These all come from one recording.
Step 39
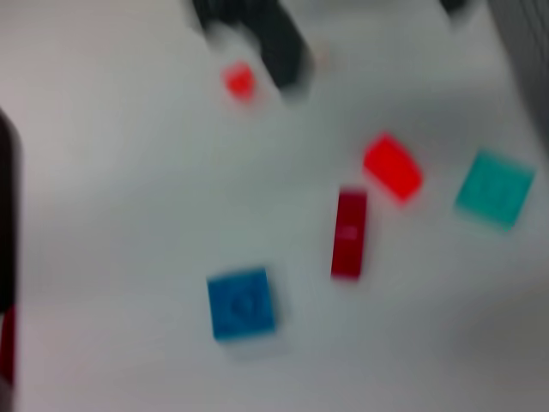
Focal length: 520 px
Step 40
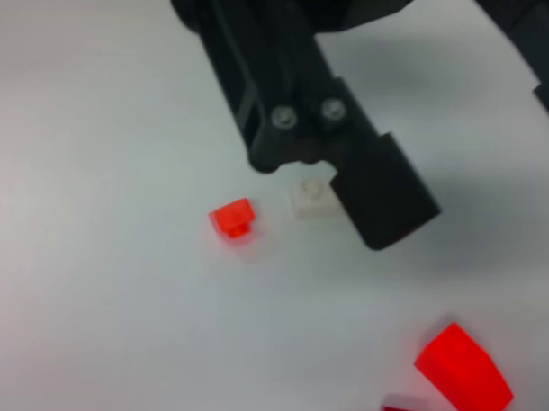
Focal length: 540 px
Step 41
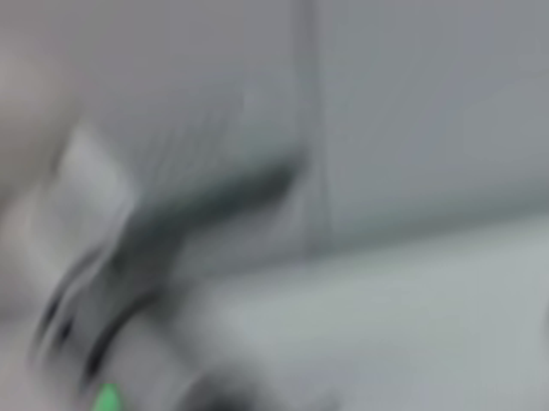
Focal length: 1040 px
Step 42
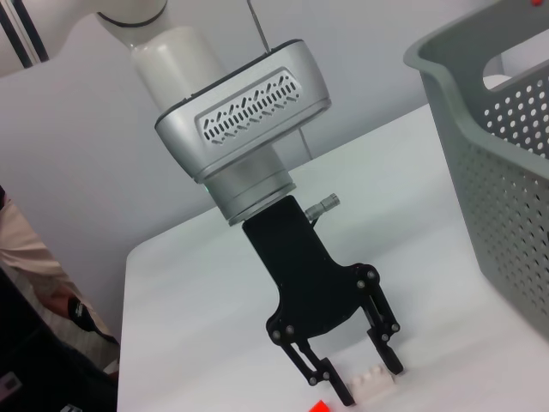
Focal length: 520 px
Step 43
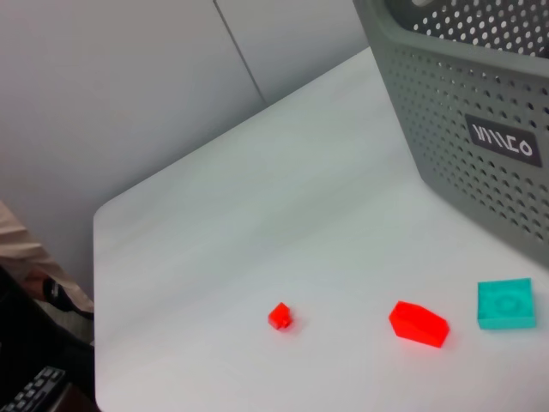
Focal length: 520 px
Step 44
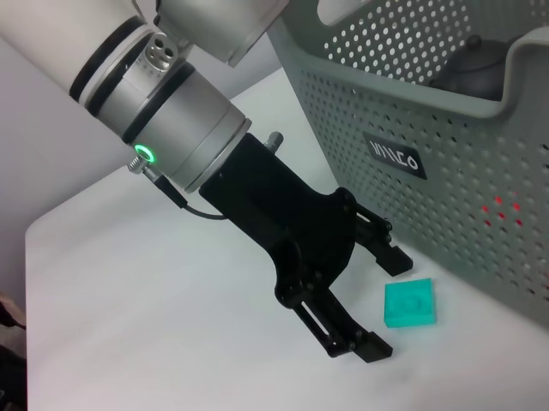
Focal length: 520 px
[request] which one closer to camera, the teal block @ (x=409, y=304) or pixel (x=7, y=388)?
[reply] teal block @ (x=409, y=304)
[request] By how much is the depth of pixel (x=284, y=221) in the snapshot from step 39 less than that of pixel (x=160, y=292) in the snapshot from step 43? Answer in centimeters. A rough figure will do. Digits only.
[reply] 23
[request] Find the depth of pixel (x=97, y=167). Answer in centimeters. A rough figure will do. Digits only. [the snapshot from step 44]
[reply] 77
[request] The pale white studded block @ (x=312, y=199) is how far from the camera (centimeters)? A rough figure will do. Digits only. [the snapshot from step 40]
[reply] 24
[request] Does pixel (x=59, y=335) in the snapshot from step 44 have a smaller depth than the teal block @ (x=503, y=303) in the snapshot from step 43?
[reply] no
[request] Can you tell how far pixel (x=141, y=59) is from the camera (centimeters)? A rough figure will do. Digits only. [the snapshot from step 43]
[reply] 71
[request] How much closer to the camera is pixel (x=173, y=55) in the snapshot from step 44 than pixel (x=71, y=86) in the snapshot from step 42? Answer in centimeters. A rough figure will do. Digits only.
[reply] 38
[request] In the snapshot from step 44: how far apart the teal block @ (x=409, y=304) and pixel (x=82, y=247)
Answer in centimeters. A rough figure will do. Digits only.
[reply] 42
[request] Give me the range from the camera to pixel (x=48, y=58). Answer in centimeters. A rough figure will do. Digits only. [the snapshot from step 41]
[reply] 72
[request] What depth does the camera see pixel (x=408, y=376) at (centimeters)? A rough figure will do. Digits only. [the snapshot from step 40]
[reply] 20
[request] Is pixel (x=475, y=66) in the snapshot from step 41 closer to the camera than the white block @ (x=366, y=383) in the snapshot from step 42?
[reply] no
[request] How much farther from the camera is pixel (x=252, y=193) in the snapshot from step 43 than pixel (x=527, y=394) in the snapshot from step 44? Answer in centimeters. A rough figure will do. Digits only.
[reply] 30
